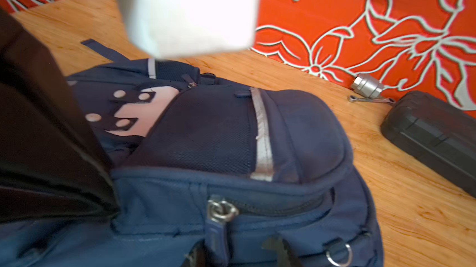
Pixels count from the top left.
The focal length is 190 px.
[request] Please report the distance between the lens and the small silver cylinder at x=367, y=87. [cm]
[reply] The camera is 45.8 centimetres from the small silver cylinder at x=367, y=87.
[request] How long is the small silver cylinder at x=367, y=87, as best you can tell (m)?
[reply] It's 0.067 metres long.
